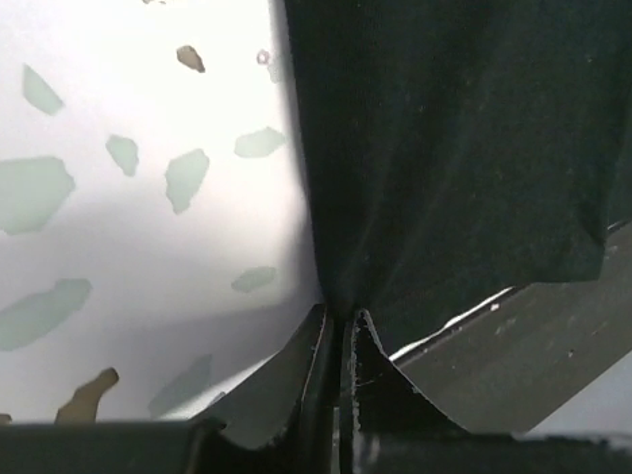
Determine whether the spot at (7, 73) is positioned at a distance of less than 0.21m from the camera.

Yep

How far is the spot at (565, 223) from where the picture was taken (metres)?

0.190m

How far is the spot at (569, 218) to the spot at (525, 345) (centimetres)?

6.6cm

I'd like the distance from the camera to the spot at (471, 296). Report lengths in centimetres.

18.2cm

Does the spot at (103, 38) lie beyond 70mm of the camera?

Yep

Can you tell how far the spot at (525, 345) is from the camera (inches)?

8.9in

